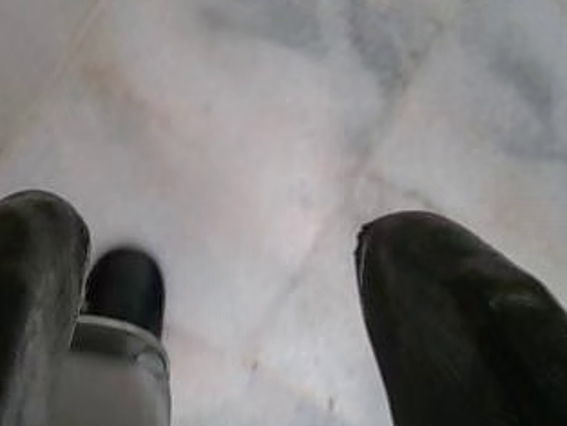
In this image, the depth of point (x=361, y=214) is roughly 27 inches.
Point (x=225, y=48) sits 26 inches from the camera.
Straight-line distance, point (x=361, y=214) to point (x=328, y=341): 5 inches.
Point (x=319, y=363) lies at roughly 27 inches from the camera.
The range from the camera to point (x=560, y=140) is 29 inches.
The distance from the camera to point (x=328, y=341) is 27 inches.
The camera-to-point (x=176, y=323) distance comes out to 26 inches.
